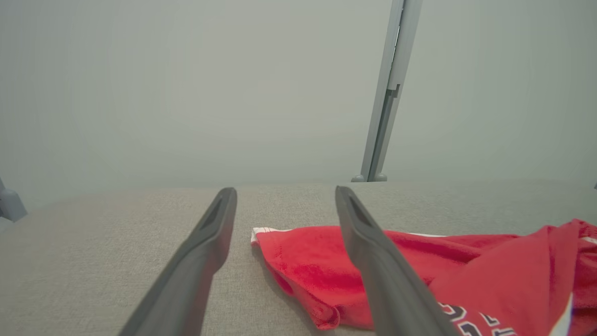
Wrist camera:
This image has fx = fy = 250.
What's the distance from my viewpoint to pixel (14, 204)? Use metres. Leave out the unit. 0.596
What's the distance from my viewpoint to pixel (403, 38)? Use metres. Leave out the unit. 0.633
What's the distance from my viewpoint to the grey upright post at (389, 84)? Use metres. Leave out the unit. 0.679
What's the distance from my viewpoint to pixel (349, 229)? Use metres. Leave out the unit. 0.087
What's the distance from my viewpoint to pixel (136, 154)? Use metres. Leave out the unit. 0.612
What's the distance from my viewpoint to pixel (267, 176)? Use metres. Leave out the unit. 0.705
